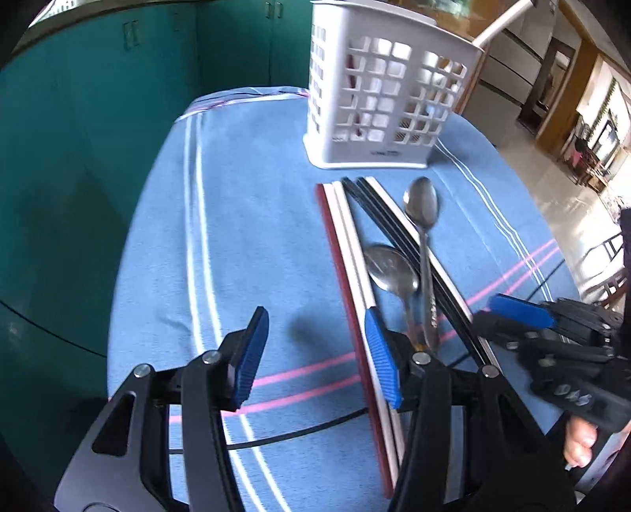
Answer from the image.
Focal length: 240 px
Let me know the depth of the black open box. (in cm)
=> No black open box visible
how far between the white slotted utensil basket @ (378, 94) and the point at (380, 236)
(in cm)
=> 11.9
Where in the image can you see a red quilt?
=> Red quilt not found
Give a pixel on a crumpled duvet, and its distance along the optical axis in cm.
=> No crumpled duvet visible
